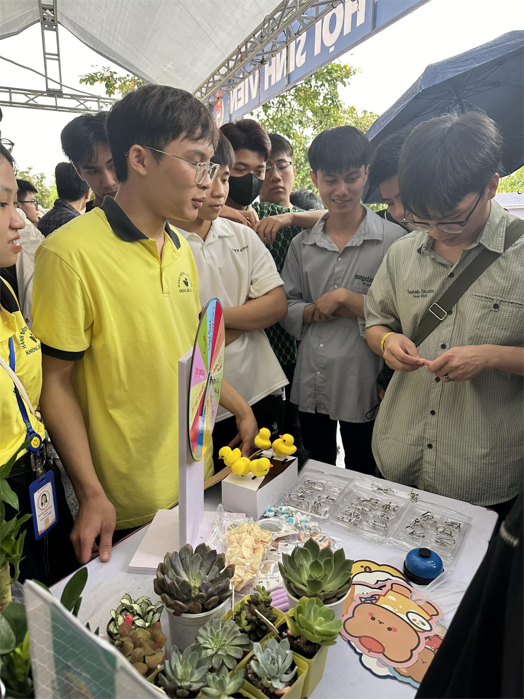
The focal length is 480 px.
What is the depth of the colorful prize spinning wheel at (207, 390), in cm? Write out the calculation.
Edge pixels: (213, 299), (198, 460)
True size ≈ 34.0 cm
Size in pixels = sqrt((213 - 198)^2 + (460 - 299)^2) = 162 px
Distance = focal length * true size / size in pixels = 480 * 34.0 / 162 = 100.7 cm
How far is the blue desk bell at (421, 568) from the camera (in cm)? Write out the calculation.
Edge pixels: (403, 567), (443, 567)
True size ≈ 8.8 cm
Size in pixels = 443 - 403 = 40 px
Distance = focal length * true size / size in pixels = 480 * 8.8 / 40 = 105.6 cm
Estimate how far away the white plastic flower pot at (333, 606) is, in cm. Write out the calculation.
Edge pixels: (283, 587), (348, 596)
True size ≈ 11.5 cm
Size in pixels = sqrt((348 - 283)^2 + (596 - 587)^2) = 66 px
Distance = focal length * true size / size in pixels = 480 * 11.5 / 66 = 83.6 cm
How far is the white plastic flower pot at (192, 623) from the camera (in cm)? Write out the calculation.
Edge pixels: (167, 615), (231, 605)
True size ≈ 11.0 cm
Size in pixels = sqrt((231 - 167)^2 + (615 - 605)^2) = 65 px
Distance = focal length * true size / size in pixels = 480 * 11.0 / 65 = 81.2 cm
